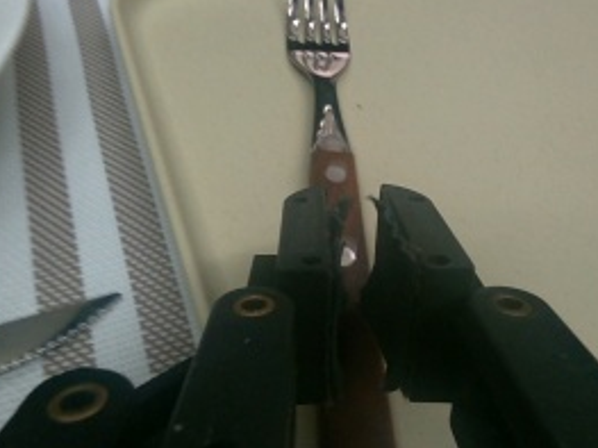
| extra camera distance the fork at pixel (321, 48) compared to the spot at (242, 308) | 113 mm |
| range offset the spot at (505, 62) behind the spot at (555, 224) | 44 mm |
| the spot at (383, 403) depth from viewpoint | 95 mm |
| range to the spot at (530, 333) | 66 mm |
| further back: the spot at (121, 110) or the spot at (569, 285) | the spot at (121, 110) |
